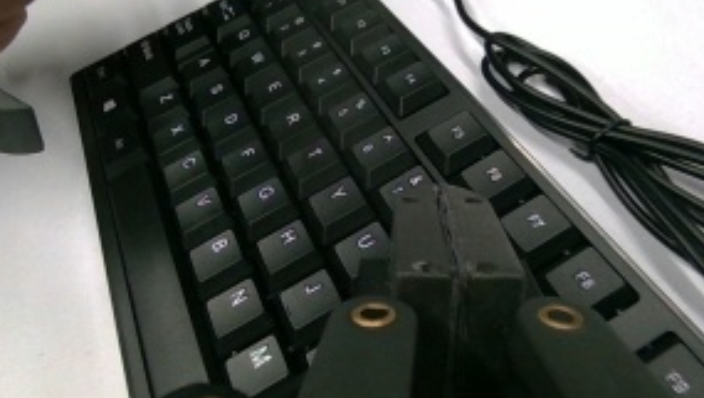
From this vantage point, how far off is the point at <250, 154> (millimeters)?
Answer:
Approx. 179mm.
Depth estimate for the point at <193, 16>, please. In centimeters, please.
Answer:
Approx. 23.5cm.
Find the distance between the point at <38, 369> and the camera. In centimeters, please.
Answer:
Approx. 17.5cm.
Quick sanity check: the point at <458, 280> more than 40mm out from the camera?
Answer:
Yes.
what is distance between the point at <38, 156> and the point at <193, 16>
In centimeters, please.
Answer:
Approx. 8.9cm.
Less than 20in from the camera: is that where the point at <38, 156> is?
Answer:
Yes.
